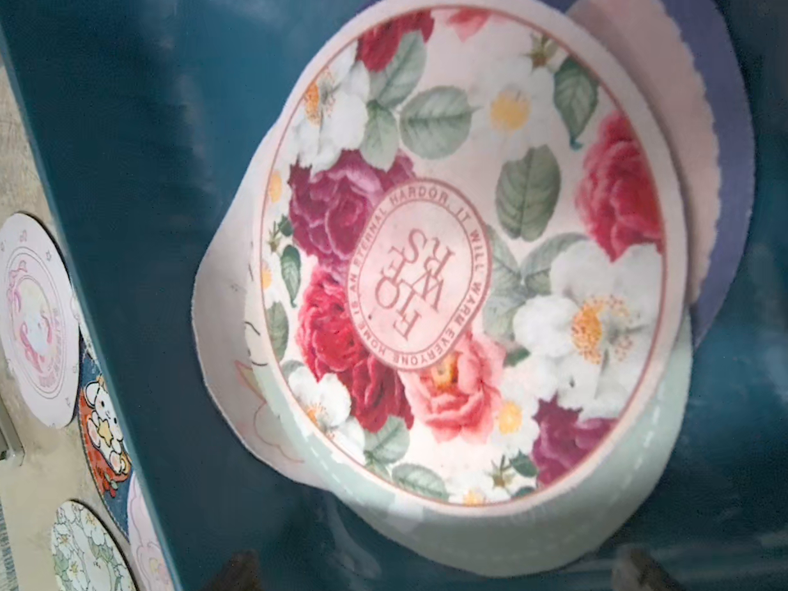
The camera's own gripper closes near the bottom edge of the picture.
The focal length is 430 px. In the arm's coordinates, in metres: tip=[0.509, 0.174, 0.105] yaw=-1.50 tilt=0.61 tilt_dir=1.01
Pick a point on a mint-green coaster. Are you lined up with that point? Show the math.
Mint-green coaster: pixel (529, 540)
Where the gripper would land if it went straight down: (537, 464)
Gap right in the picture ≈ -0.004 m
Gap up in the picture ≈ -0.033 m
Picture right, in the arm's axes = (cos(yaw), sin(yaw)) = (cos(-1.50), sin(-1.50)) = (0.071, -0.997)
Picture up, in the arm's axes = (-sin(yaw), cos(yaw)) = (0.997, 0.071)
Move = gap right · picture right + gap up · picture up = -0.004 · (0.071, -0.997) + (-0.033) · (0.997, 0.071) = (-0.033, 0.002) m
New position = tip + move = (0.509, 0.174) + (-0.033, 0.002) = (0.476, 0.176) m
Distance to move = √((-0.033)² + 0.002²) = 0.033 m
Lined up (within 0.02 m)? 0.033 ≥ 0.02, so no
